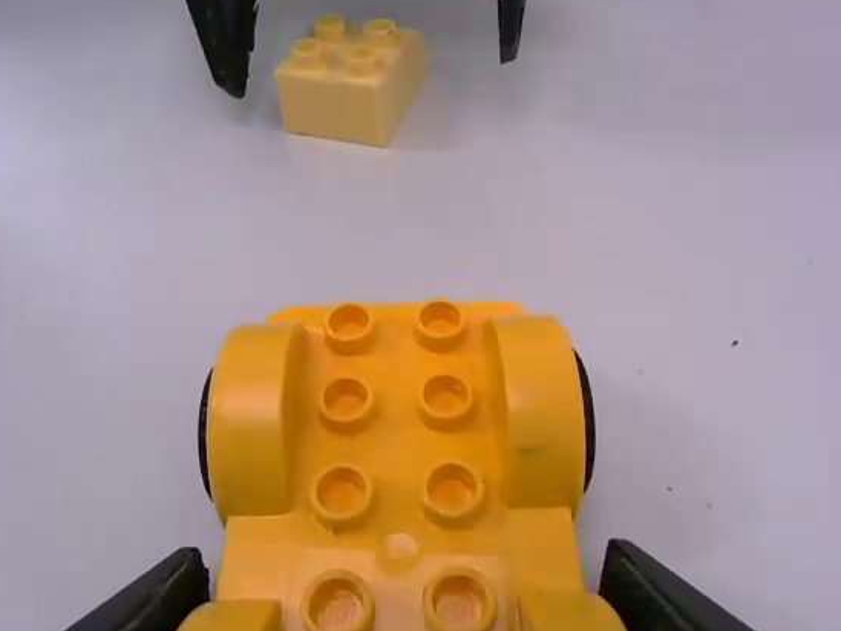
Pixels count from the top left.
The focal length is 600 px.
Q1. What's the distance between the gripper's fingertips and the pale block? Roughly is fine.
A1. About 0.13 m.

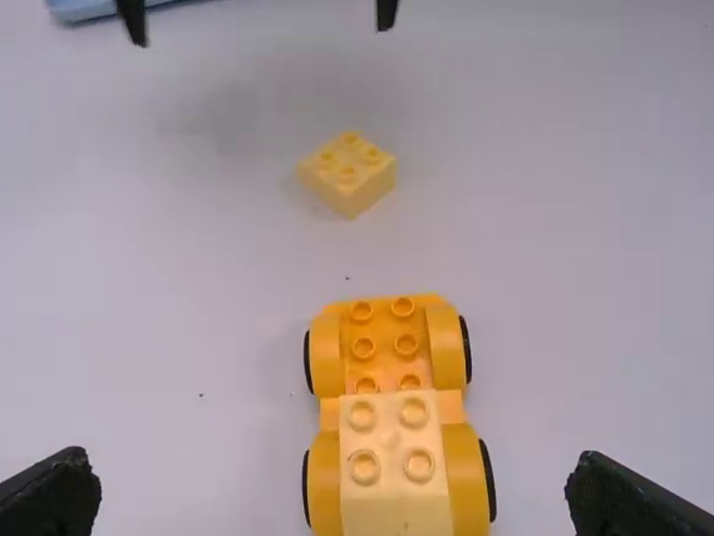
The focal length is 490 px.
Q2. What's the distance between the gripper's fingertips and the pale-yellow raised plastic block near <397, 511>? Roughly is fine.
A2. About 0.06 m.

